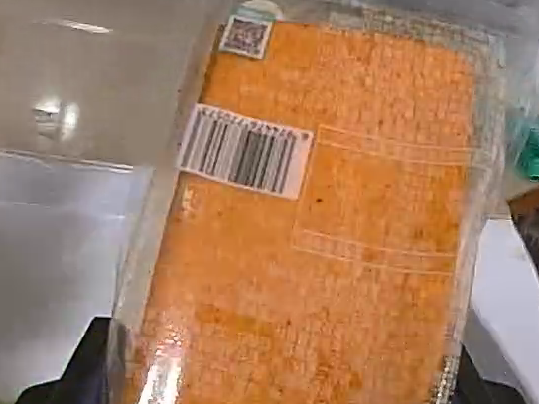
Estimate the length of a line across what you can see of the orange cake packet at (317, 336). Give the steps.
True span ≈ 5.2 cm
Endpoints: (145, 295), (452, 369)
Apparent span = √((452 − 145)² + (369 − 295)²) = 316 px
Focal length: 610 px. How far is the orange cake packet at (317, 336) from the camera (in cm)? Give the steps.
Depth = focal length × true span / apparent span = 610 × 5.2 / 316 = 10.0 cm
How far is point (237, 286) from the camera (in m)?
0.097
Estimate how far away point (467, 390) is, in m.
0.091
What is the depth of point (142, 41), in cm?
51.4
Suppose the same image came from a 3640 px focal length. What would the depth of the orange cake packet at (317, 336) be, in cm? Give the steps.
Depth = focal length × true span / apparent span = 3640 × 5.2 / 316 = 59.9 cm
